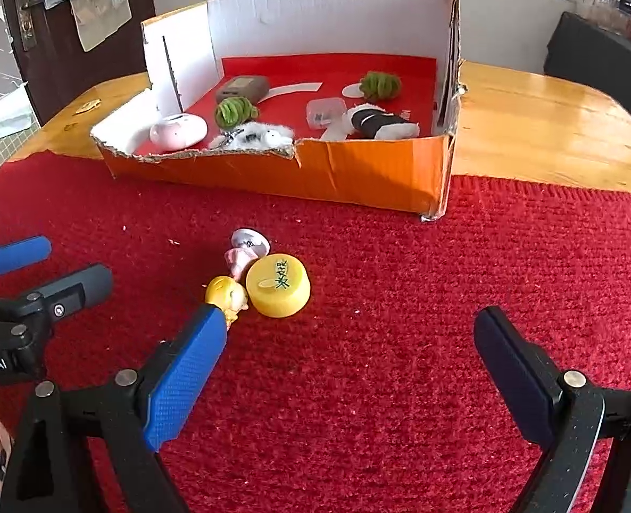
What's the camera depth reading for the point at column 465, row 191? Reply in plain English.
Roughly 0.191m from the viewpoint.
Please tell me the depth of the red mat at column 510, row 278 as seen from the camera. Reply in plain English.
0.149m or so.
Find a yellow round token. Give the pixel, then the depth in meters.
column 278, row 285, 0.150m
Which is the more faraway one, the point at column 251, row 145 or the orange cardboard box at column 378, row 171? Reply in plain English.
It would be the point at column 251, row 145.
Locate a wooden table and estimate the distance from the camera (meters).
column 563, row 134, 0.235m
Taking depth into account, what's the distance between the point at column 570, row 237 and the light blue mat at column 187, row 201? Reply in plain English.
I don't see a light blue mat.
